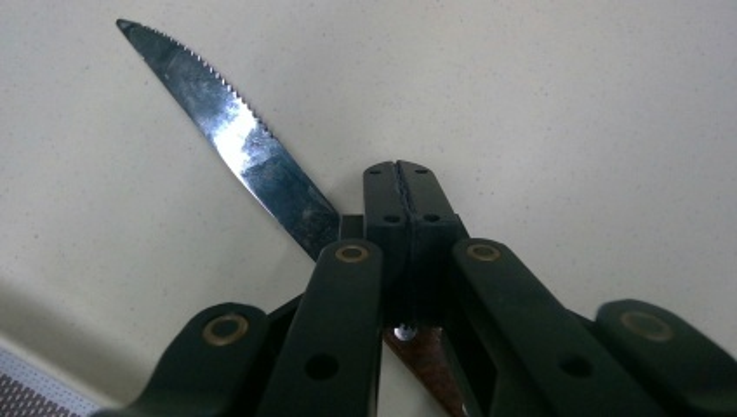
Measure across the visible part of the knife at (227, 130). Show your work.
Physical span: about 1.5 cm
Edges: (212, 143), (250, 111)
Apparent span = sqrt((250 - 212)^2 + (143 - 111)^2) = 50 px
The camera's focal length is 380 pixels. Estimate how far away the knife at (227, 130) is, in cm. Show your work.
Depth = focal length * physical span / apparent span = 380 * 1.5 / 50 = 11.4 cm
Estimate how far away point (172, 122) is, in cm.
10.9
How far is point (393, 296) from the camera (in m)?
0.084
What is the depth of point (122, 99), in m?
0.109
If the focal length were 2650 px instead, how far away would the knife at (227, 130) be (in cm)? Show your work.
Depth = focal length * physical span / apparent span = 2650 * 1.5 / 50 = 79.5 cm
